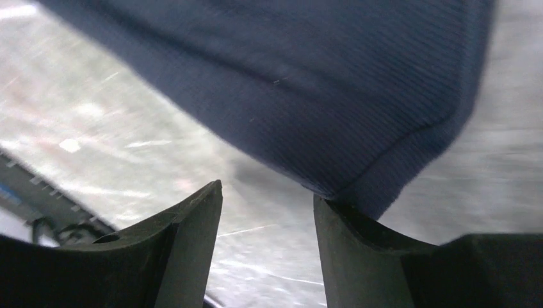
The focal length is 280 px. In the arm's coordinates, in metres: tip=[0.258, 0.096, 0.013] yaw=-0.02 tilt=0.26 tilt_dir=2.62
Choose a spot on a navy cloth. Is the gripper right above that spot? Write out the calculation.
Navy cloth: pixel (330, 83)
Where the gripper would land: (269, 177)
Gap right in the image ≈ 0.026 m
Gap up in the image ≈ 0.062 m
Image right, in the arm's axes = (cos(yaw), sin(yaw)) = (cos(-0.02), sin(-0.02)) = (1.000, -0.020)
Image up, in the arm's axes = (-sin(yaw), cos(yaw)) = (0.020, 1.000)
Move = gap right × image right + gap up × image up = 0.026 × (1.000, -0.020) + 0.062 × (0.020, 1.000) = (0.027, 0.061) m
New position = tip + move = (0.258, 0.096) + (0.027, 0.061) = (0.285, 0.157) m
Distance to move = √(0.027² + 0.061²) = 0.067 m
Lined up (within 0.02 m)? 0.067 ≥ 0.02, so no
